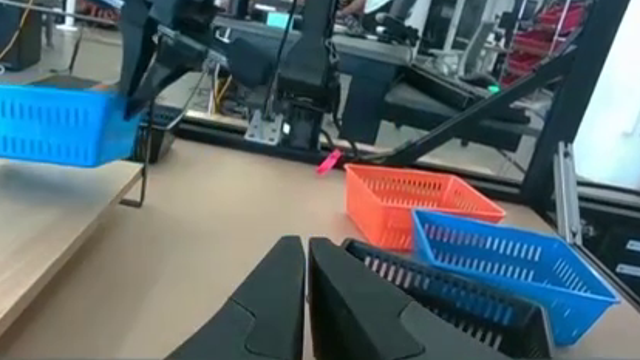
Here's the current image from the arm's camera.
> From this vantage point, how far off is pixel [364, 70]? Roughly is fine.
123 cm
> What depth does the camera see pixel [382, 124] at? Roughly is fine.
118 cm
> Which one is more distant from the lens: pixel [232, 240] or pixel [297, 178]?
pixel [297, 178]
